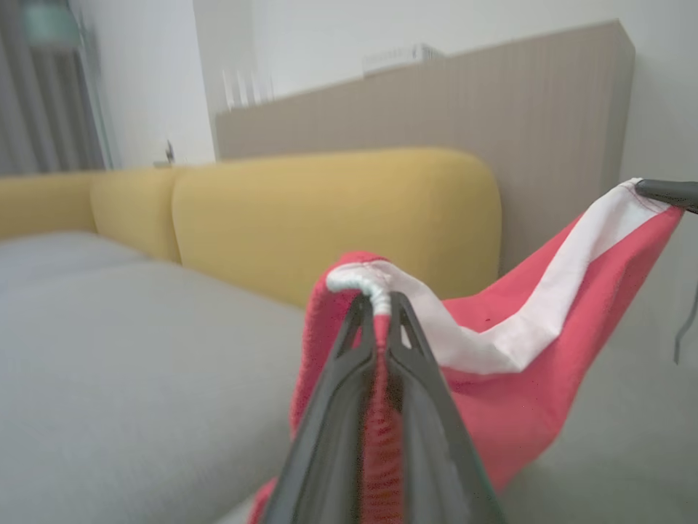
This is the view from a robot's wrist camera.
dist the yellow backrest near x=337, y=211 to point x=378, y=98 (m): 0.453
measured depth of point x=217, y=55 (m): 1.669
farthest of the yellow backrest near x=337, y=211 and point x=289, y=76: point x=289, y=76
point x=432, y=60 vs point x=378, y=98 farther: point x=378, y=98
depth of point x=339, y=178 (m): 0.755
range to point x=153, y=99 (m): 2.071
point x=153, y=99 to point x=432, y=60 dist (m): 1.807
